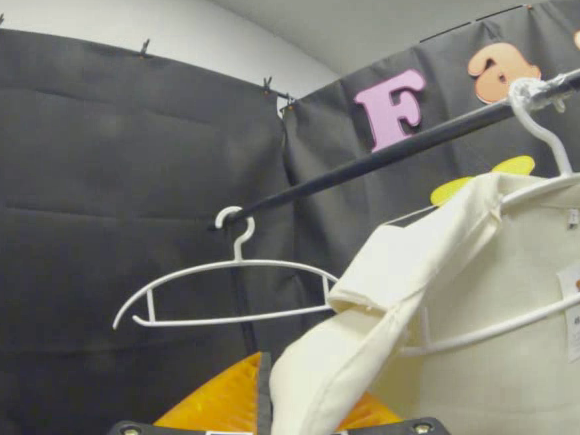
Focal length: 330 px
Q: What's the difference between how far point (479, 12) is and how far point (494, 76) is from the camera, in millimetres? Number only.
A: 937
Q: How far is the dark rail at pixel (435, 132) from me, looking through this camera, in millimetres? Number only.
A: 267
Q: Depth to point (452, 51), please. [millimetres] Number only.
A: 893
